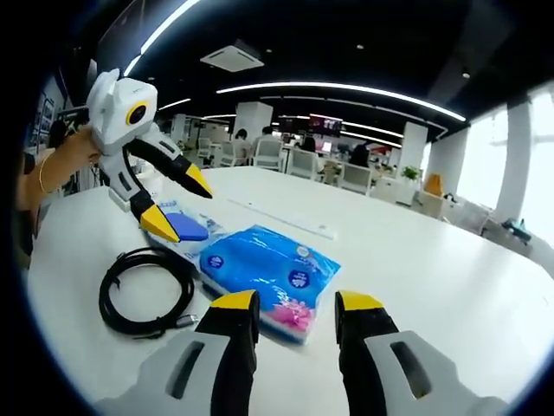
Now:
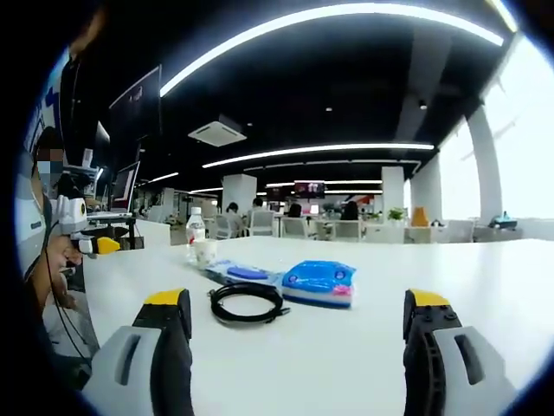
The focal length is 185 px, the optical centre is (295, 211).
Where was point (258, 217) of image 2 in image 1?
[264, 145]
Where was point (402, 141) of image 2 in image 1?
[434, 102]
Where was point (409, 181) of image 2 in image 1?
[430, 144]
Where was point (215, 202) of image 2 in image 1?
[227, 128]
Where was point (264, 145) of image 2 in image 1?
[283, 74]
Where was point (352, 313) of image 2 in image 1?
[300, 359]
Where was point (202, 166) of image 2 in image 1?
[216, 92]
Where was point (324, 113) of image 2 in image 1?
[354, 50]
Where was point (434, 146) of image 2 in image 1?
[465, 119]
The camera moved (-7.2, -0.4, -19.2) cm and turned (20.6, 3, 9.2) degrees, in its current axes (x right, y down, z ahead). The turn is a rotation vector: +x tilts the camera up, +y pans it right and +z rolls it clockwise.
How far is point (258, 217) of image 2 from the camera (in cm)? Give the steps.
In image 1: (264, 145)
Lens distortion: small
With the camera's turn undone = (264, 145) rotated by (-20.6, -3, -9.2) degrees = (251, 220)
Shift in x = 251 - 258 = -7 px, too small to triangulate
Depth by eye: about 335.9 cm
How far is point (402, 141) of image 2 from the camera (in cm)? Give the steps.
In image 1: (434, 102)
Lens distortion: too large to triangulate
Depth by eye: about 383.4 cm
